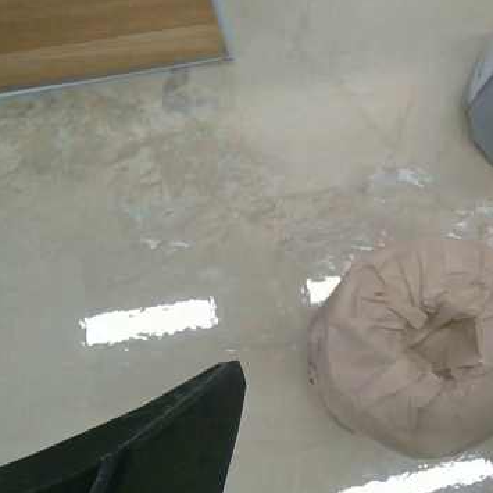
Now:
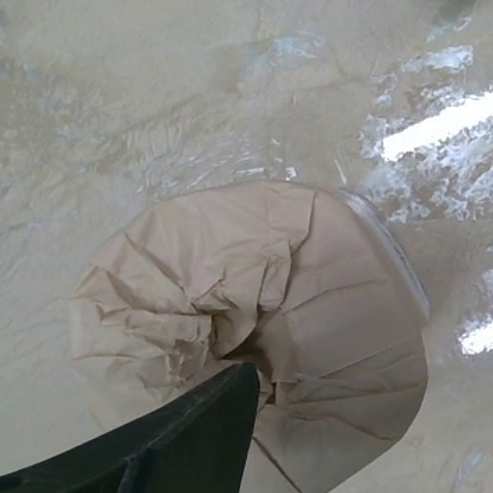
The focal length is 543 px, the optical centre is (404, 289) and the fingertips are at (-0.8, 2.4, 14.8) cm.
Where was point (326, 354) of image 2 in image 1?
out of view
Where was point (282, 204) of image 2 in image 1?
[490, 257]
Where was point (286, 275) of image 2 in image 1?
[486, 297]
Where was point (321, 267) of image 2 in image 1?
out of view
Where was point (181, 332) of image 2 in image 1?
[413, 318]
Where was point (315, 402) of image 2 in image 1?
[486, 379]
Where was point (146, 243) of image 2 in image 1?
[402, 259]
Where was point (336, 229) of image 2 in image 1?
out of view
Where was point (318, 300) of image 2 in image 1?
out of view
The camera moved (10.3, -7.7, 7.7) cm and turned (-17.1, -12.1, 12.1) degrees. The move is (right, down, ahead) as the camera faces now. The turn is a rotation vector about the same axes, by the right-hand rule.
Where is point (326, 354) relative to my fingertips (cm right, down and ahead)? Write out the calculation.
Match in image 1: out of view, so can't triangulate
Depth by eye ≈ 15.2 cm
Right of the camera = (x - centre x) * depth / focal length = (326 - 404) * 15.2 / 543 = -2.2 cm
Down from the camera = (y - centre y) * depth / focal length = (354 - 289) * 15.2 / 543 = 1.8 cm
Offset = (right, down, depth) - fingertips = (-2.2, 1.8, 15.2) - (-0.8, 2.4, 14.8) = (-1.4, -0.6, 0.4) cm
Between the fingers? maybe
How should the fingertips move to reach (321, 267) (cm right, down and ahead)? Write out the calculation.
Match in image 1: out of view, so can't triangulate
Depth by eye ≈ 15.1 cm
Right of the camera = (x - centre x) * depth / focal length = (321 - 404) * 15.1 / 543 = -2.3 cm
Down from the camera = (y - centre y) * depth / focal length = (267 - 289) * 15.1 / 543 = -0.6 cm
Offset = (right, down, depth) - fingertips = (-2.3, -0.6, 15.1) - (-0.8, 2.4, 14.8) = (-1.5, -3.0, 0.3) cm
Between the fingers? no
